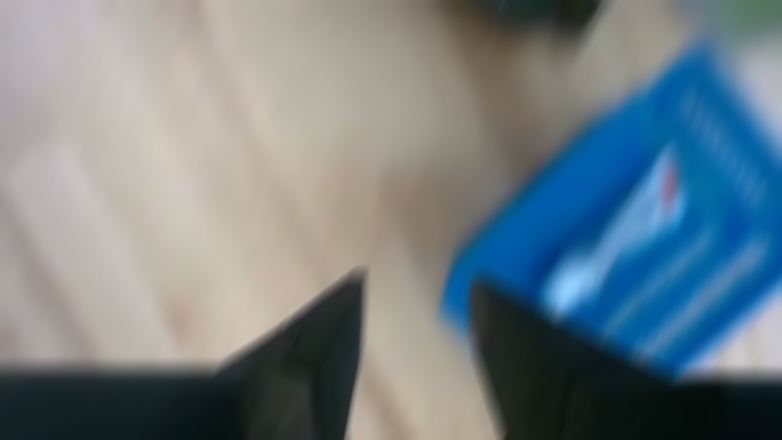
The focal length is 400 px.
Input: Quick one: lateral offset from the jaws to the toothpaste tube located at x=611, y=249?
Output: 10.8 cm to the right.
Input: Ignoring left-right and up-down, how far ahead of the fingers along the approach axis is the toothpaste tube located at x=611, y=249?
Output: Approx. 9.6 cm.
